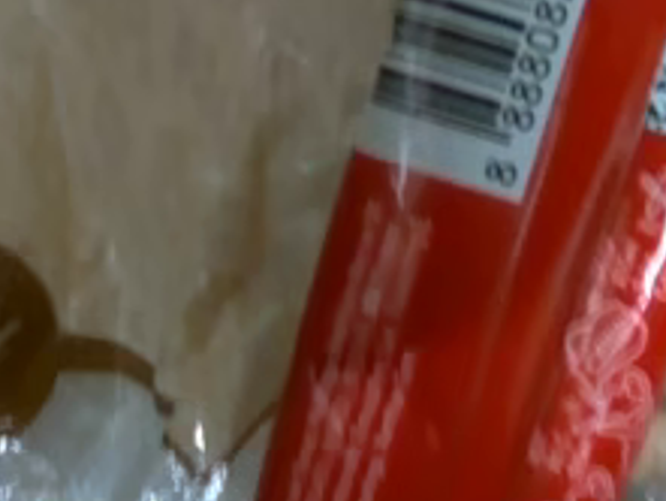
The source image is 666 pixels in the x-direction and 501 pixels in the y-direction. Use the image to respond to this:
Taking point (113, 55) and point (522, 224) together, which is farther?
point (113, 55)

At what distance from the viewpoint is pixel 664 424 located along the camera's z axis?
90mm

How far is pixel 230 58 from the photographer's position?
0.327 ft

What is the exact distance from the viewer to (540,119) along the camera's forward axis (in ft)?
0.250

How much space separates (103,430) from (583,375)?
5.3 centimetres

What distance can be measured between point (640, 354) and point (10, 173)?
0.223ft

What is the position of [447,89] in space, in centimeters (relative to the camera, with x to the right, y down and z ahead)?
(0.9, -1.3, 7.8)

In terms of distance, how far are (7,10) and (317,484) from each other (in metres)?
0.060

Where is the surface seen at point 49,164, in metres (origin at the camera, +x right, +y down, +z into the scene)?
(-0.029, -0.009, 0.107)

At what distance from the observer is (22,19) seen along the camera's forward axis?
0.108 metres

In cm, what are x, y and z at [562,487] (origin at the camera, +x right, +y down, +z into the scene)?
(2.0, 2.0, 8.0)

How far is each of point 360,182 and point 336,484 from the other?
26 mm

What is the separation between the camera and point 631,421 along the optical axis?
8.0 cm

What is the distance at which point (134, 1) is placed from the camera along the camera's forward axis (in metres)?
0.103

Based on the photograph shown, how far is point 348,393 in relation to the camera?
8.3 cm

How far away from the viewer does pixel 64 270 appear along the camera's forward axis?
0.107 meters

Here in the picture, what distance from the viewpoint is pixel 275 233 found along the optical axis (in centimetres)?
9.9

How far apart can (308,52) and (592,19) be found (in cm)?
3.2
